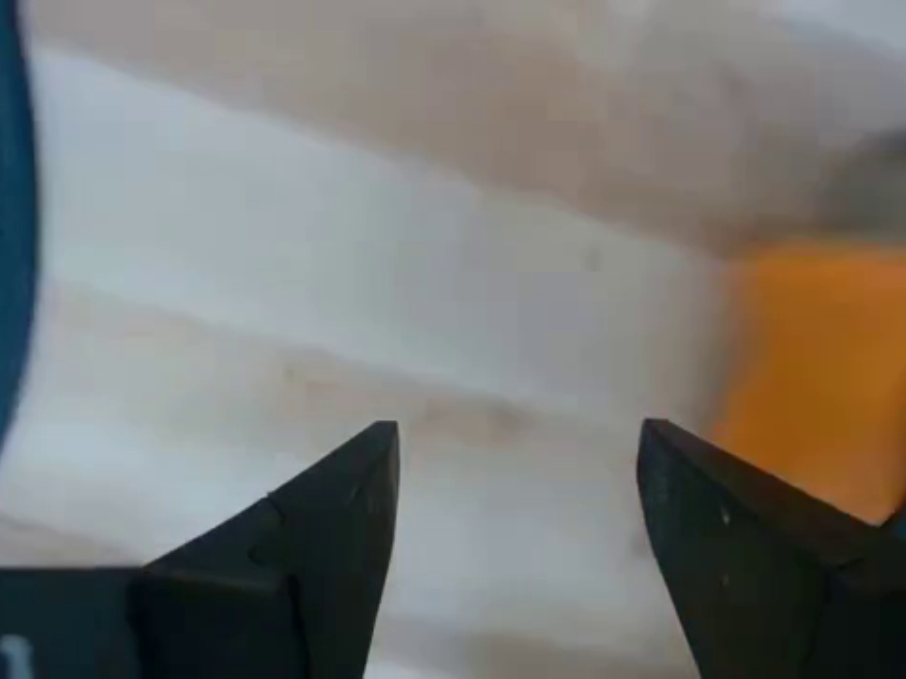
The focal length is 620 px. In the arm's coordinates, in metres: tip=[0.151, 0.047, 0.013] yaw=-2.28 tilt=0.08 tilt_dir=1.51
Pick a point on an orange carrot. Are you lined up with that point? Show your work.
Orange carrot: pixel (844, 368)
Where the gripper would land: (520, 377)
Gap right in the image: about 0.066 m
Gap up in the image: about 0.006 m
Image right, in the arm's axes = (cos(yaw), sin(yaw)) = (cos(-2.28), sin(-2.28)) = (-0.651, -0.759)
Image up, in the arm's axes = (-sin(yaw), cos(yaw)) = (0.759, -0.651)
Move = gap right * image right + gap up * image up = 0.066 * (-0.651, -0.759) + 0.006 * (0.759, -0.651) = (-0.038, -0.054) m
Target = tip + move = (0.151, 0.047) + (-0.038, -0.054) = (0.113, -0.007) m
Length of the move = sqrt((-0.038)^2 + (-0.054)^2) = 0.066 m
Lined up (within 0.02 m)? 0.066 >= 0.02, so no
